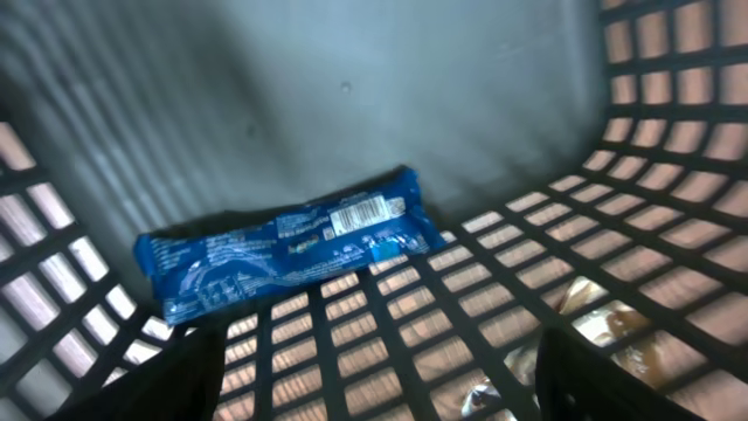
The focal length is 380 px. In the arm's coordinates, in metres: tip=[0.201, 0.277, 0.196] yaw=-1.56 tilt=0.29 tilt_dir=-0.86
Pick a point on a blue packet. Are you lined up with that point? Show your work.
Blue packet: at (323, 240)
Where the gripper would land: (317, 192)
Error right in the image ≈ 0.001 m
Error up in the image ≈ -0.024 m
Image right, in the arm's axes = (cos(yaw), sin(yaw)) = (cos(-1.56), sin(-1.56)) = (0.011, -1.000)
Image up, in the arm's axes = (-sin(yaw), cos(yaw)) = (1.000, 0.011)
Move = error right * image right + error up * image up = 0.001 * (0.011, -1.000) + (-0.024) * (1.000, 0.011) = (-0.024, -0.001) m
Target = tip + move = (0.201, 0.277) + (-0.024, -0.001) = (0.177, 0.276) m
Length of the move = sqrt((-0.024)^2 + (-0.001)^2) = 0.024 m
Lined up (within 0.02 m)? 0.024 >= 0.02, so no
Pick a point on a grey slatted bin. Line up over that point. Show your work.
Grey slatted bin: at (372, 346)
Where the gripper would land: (317, 192)
Error right in the image ≈ 0.019 m
Error up in the image ≈ -0.063 m
Image right, in the arm's axes = (cos(yaw), sin(yaw)) = (cos(-1.56), sin(-1.56)) = (0.011, -1.000)
Image up, in the arm's axes = (-sin(yaw), cos(yaw)) = (1.000, 0.011)
Move = error right * image right + error up * image up = 0.019 * (0.011, -1.000) + (-0.063) * (1.000, 0.011) = (-0.063, -0.020) m
Target = tip + move = (0.201, 0.277) + (-0.063, -0.020) = (0.138, 0.257) m
Length of the move = sqrt((-0.063)^2 + (-0.020)^2) = 0.066 m
Lined up before moving (within 0.02 m)? 0.066 >= 0.02, so no
